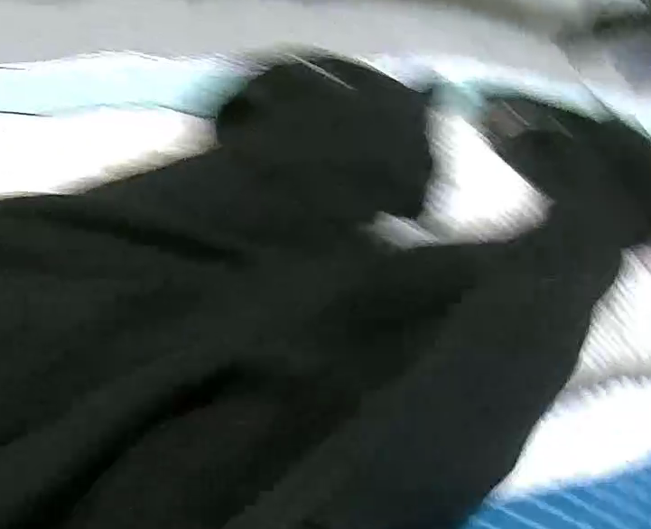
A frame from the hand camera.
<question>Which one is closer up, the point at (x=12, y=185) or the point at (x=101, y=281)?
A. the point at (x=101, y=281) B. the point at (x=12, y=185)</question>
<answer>A</answer>
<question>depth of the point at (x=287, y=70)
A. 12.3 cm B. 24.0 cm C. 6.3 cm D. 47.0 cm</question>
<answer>D</answer>
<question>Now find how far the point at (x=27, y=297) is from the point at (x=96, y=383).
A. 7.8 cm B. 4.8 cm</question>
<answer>B</answer>
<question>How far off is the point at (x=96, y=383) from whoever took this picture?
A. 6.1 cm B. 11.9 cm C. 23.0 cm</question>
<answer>C</answer>
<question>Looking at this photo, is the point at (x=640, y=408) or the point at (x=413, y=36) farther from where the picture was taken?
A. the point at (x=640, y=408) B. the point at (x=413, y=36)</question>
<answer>B</answer>
